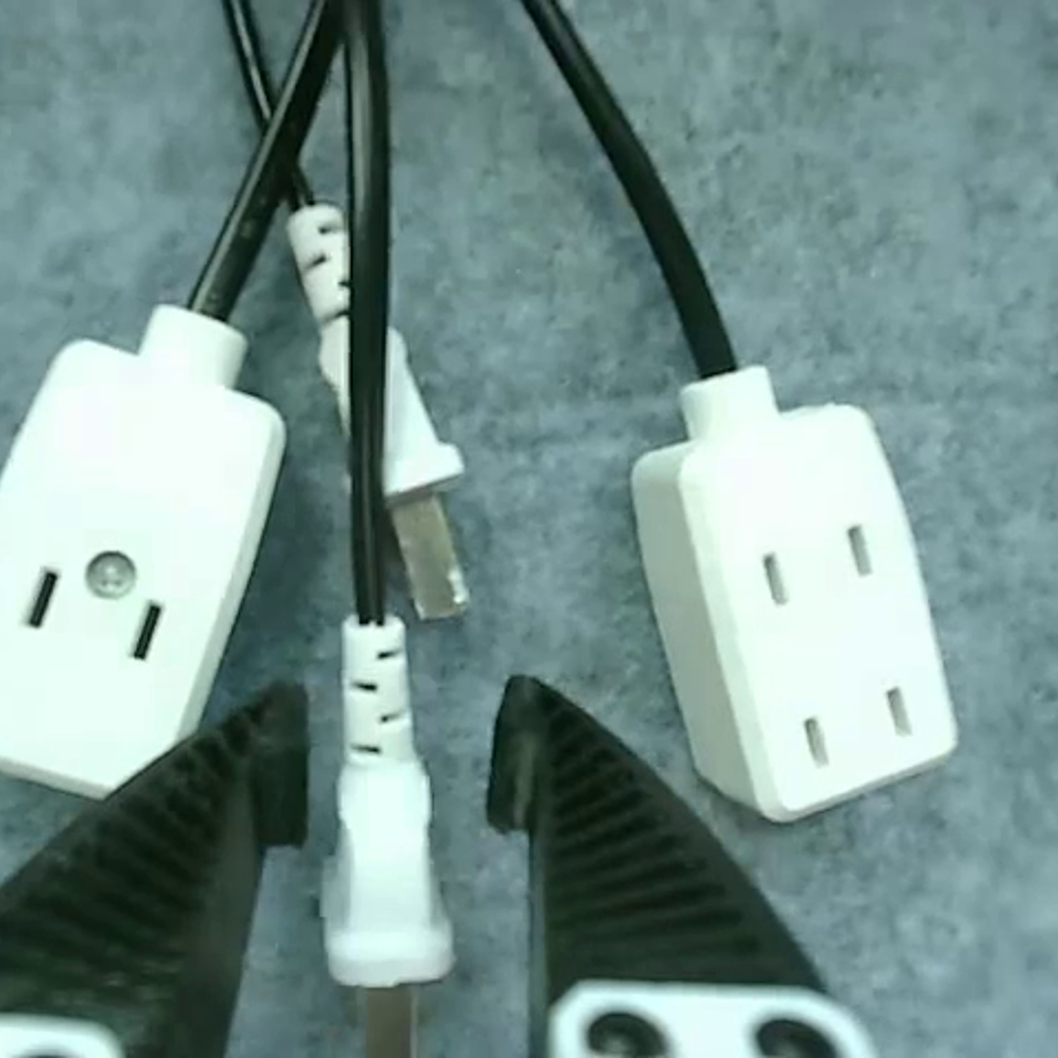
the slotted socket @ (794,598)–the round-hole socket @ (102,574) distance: 8.8 centimetres.
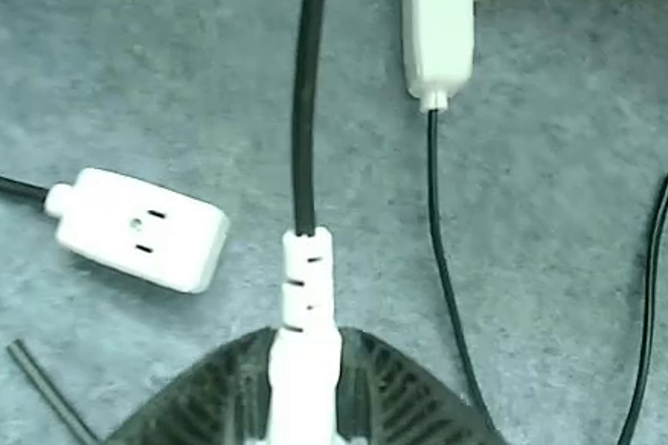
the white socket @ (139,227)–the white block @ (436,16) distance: 12.3 centimetres.
